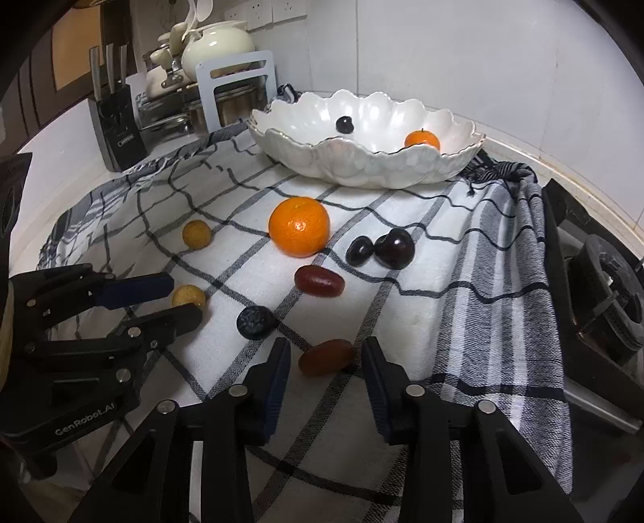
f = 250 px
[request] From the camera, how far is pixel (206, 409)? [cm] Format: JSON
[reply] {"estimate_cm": 6.4}
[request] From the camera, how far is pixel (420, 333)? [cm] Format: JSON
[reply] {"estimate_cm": 13.8}
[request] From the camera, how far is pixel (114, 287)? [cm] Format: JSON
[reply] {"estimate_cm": 10.9}
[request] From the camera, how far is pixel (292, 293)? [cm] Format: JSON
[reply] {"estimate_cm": 16.2}
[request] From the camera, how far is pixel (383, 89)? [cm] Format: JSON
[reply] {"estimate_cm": 33.8}
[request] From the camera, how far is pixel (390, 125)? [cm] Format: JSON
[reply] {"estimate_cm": 33.2}
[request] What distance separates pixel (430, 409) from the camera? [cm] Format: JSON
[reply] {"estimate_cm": 6.5}
